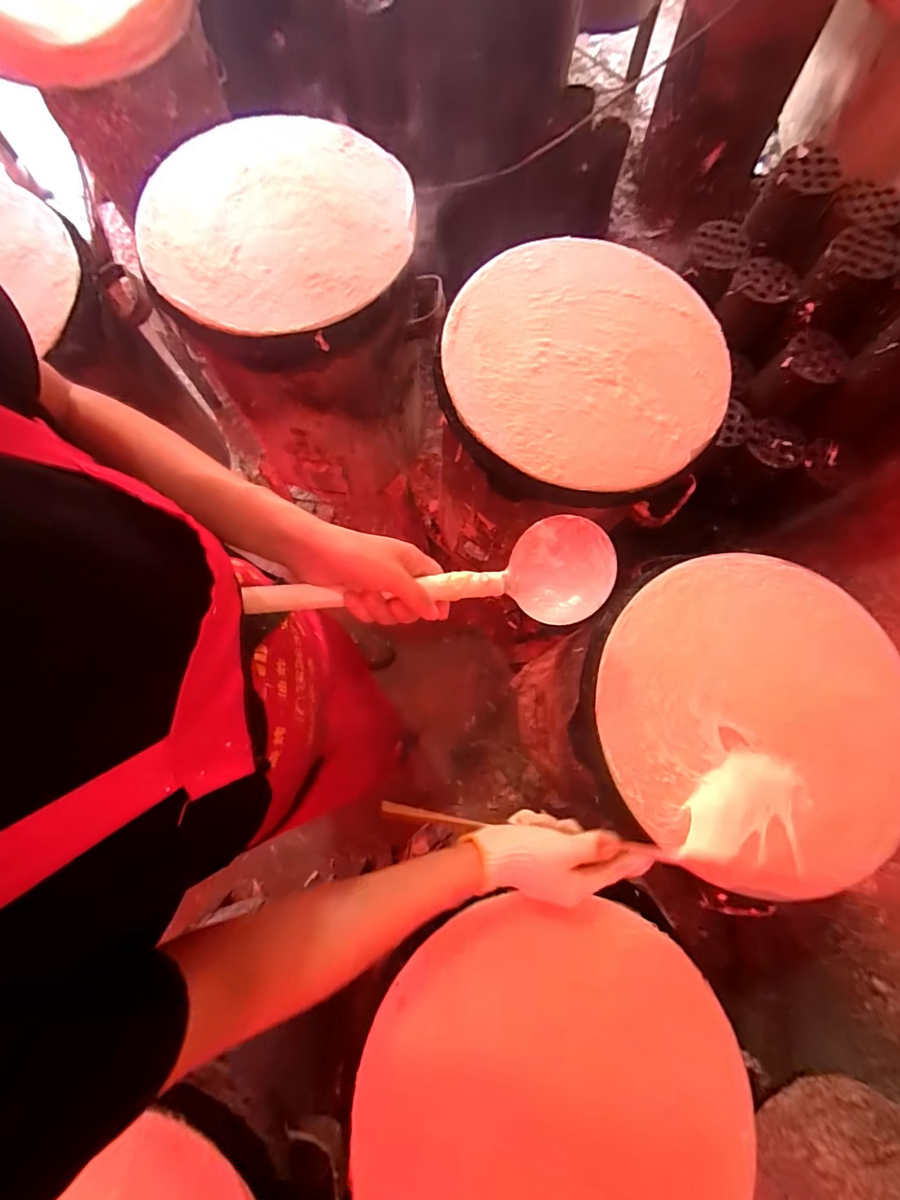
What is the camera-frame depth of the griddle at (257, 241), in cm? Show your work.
Edges: (134, 238), (415, 238)
Physical span across the view ≈ 38.8 cm
Apparent span = 415 - 134 = 281 px
Focal length ≈ 470 px
Depth = focal length · physical span / apparent span = 470 · 38.8 / 281 = 64.9 cm
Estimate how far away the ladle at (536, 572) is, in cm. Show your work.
Edges: (244, 612), (603, 529)
Physical span across the view ≈ 30.6 cm
Apparent span = √((603 - 244)² + (612 - 529)²) = 368 px
Depth = focal length · physical span / apparent span = 470 · 30.6 / 368 = 39.1 cm
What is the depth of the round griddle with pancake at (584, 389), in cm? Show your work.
Edges: (441, 372), (730, 372)
Physical span across the view ≈ 38.3 cm
Apparent span = 730 - 441 = 289 px
Depth = focal length · physical span / apparent span = 470 · 38.3 / 289 = 62.3 cm
